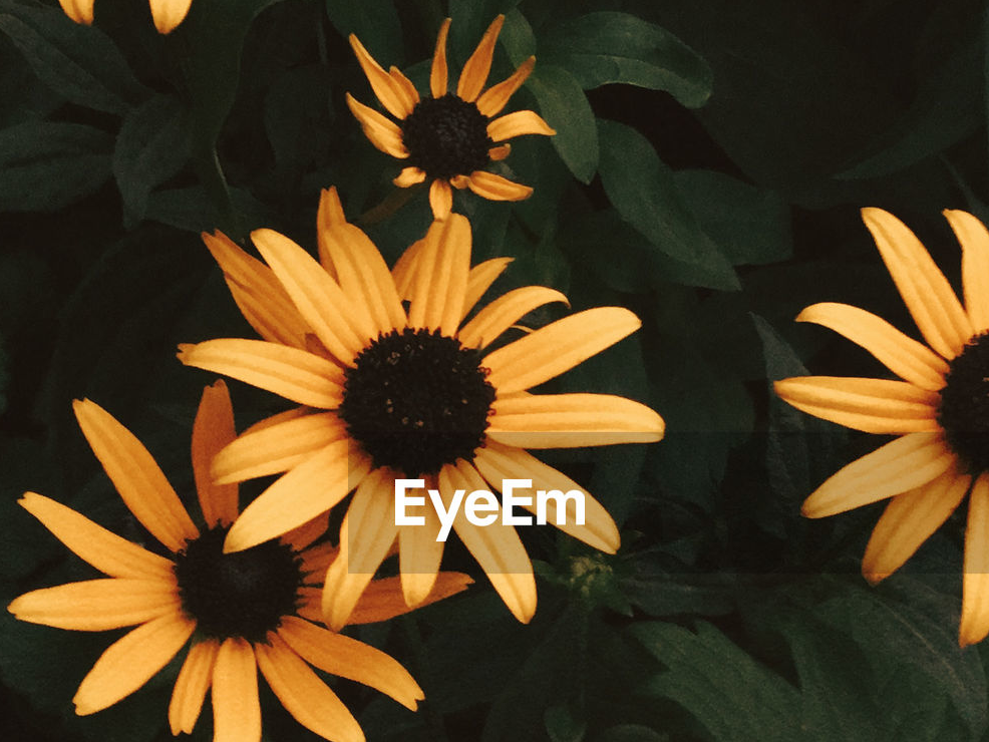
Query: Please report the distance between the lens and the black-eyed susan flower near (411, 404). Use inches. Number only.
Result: 8.9
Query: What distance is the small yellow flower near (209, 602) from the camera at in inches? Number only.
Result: 9.4
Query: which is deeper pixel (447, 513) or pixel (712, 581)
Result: pixel (712, 581)
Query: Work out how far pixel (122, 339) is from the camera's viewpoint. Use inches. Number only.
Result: 11.5
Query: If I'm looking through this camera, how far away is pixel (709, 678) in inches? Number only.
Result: 10.8
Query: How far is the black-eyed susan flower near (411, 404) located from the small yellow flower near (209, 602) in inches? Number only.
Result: 1.6
